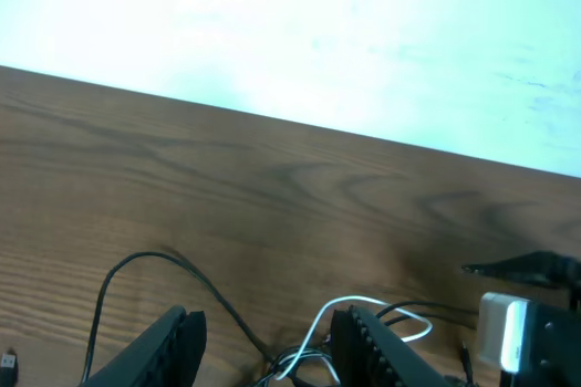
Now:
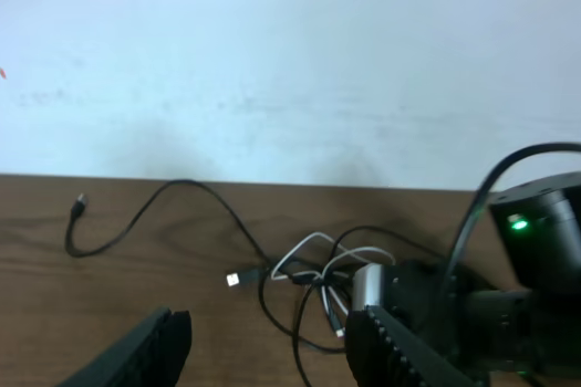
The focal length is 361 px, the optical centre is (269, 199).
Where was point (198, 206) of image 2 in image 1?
[319, 151]
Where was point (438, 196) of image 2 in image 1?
[574, 183]
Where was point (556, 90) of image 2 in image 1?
out of view
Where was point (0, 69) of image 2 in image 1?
out of view
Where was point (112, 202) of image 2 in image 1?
[236, 135]
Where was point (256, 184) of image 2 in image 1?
[377, 138]
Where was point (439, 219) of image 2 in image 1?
[573, 208]
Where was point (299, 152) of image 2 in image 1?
[435, 111]
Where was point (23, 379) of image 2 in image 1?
[158, 283]
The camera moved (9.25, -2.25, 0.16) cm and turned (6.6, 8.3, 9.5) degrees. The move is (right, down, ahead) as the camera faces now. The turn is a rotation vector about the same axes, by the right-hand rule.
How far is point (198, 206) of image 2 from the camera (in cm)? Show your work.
In image 1: (319, 151)
Lens distortion: small
With the camera's turn undone = (319, 151) rotated by (-6.6, -8.3, -9.5) degrees = (261, 190)
Disparity in x = 261 - 198 = 63 px
Pixels from centre = 261 - 269 = -8 px
Depth = (focal length * move right - pixels from centre * move ahead) / disparity = (361 * 9.25 - (-8) * 0.16) / 63 = (3339.25 - (-1.28)) / 63 = 3340.53 / 63 = 53.0 cm
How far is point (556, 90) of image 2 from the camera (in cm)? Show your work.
In image 1: out of view, so can't triangulate
Depth by eye: about 47.3 cm
